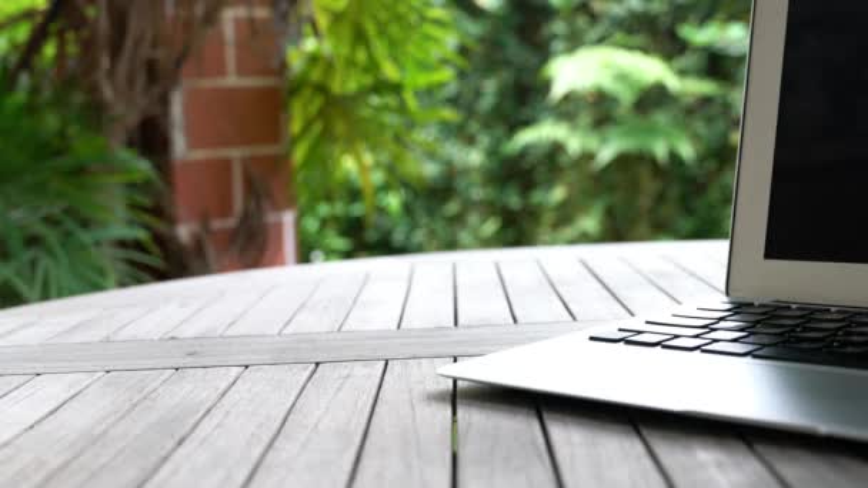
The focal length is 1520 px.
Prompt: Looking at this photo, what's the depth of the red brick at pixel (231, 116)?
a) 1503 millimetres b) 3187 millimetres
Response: b

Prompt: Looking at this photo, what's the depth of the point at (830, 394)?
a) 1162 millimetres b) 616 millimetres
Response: a

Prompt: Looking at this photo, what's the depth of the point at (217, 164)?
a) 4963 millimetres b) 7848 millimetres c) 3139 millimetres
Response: c

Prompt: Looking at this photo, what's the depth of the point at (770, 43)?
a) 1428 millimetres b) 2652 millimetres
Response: a

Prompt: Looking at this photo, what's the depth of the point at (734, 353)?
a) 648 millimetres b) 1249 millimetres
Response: b

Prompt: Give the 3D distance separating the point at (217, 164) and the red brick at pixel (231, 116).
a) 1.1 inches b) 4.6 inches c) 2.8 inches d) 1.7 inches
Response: b

